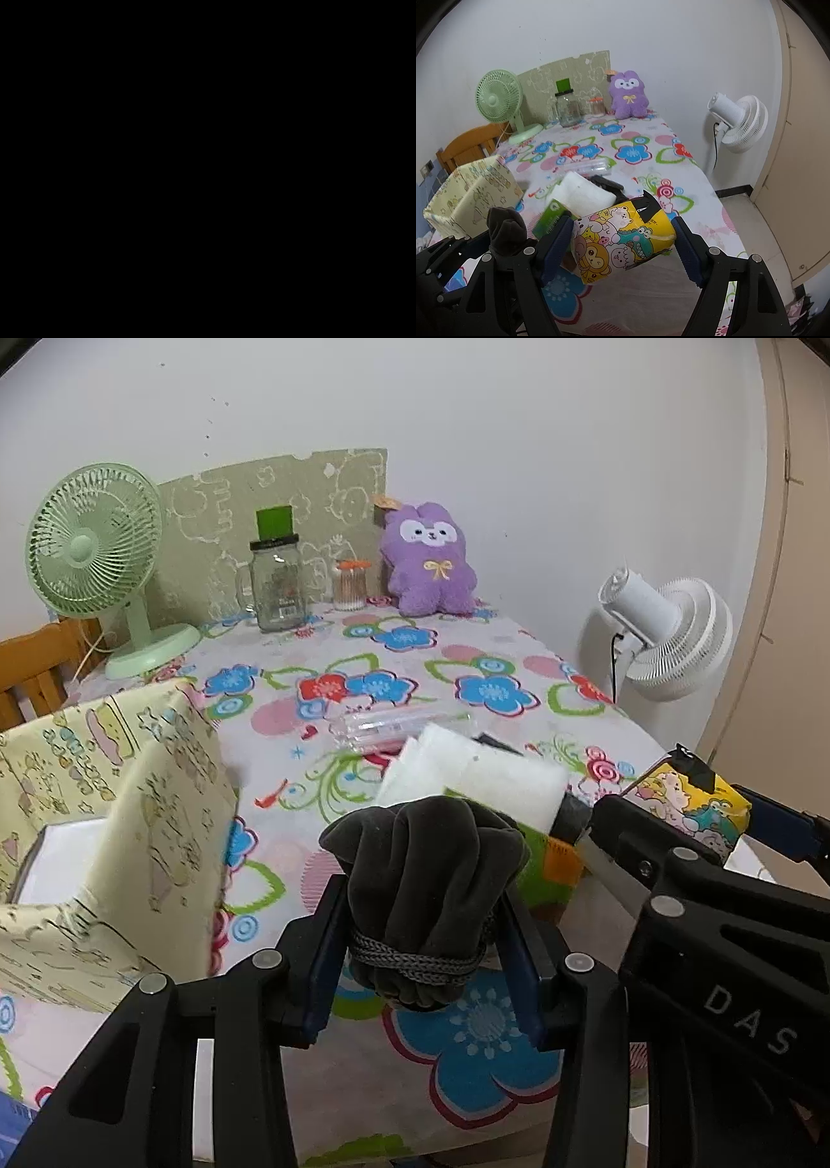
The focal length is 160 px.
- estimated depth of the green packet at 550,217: 164 mm
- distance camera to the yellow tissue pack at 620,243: 100 mm
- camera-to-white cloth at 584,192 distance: 193 mm
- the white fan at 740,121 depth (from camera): 497 mm
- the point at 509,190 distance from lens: 233 mm
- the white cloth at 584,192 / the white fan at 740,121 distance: 663 mm
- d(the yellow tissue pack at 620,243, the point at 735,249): 161 mm
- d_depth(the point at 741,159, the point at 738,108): 387 mm
